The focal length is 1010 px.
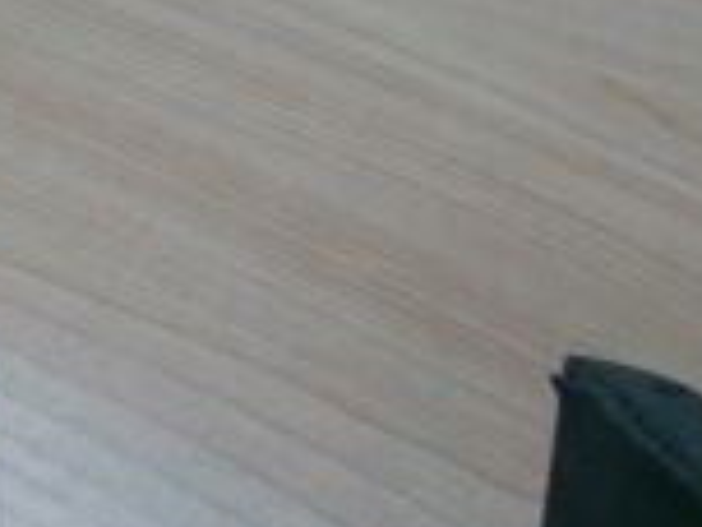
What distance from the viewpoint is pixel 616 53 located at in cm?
22.9

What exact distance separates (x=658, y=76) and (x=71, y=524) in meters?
0.151

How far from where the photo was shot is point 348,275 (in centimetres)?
18.4

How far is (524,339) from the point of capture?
178 millimetres

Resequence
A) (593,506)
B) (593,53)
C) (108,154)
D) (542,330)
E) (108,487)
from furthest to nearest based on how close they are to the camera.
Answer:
1. (593,53)
2. (108,154)
3. (542,330)
4. (108,487)
5. (593,506)

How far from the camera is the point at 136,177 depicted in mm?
197

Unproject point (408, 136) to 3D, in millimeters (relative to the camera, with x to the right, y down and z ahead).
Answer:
(10, -25, 209)

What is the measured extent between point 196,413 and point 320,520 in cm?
2.8

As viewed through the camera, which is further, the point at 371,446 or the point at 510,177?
the point at 510,177

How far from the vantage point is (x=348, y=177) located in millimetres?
201

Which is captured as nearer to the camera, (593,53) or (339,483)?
(339,483)

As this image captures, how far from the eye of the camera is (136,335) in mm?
172

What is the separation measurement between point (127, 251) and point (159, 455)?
44 mm

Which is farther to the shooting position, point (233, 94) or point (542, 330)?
point (233, 94)

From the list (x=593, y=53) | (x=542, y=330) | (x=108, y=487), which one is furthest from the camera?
(x=593, y=53)

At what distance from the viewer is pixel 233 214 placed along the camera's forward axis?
19.2cm

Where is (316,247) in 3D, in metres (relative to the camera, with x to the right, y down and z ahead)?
(-0.007, -0.003, 0.188)

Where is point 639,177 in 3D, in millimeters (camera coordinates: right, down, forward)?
(53, -16, 205)

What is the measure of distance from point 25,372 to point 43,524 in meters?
0.030

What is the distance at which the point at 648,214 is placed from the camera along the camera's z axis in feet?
0.653

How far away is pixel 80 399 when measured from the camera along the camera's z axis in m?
0.163

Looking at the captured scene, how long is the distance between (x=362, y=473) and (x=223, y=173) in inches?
2.78
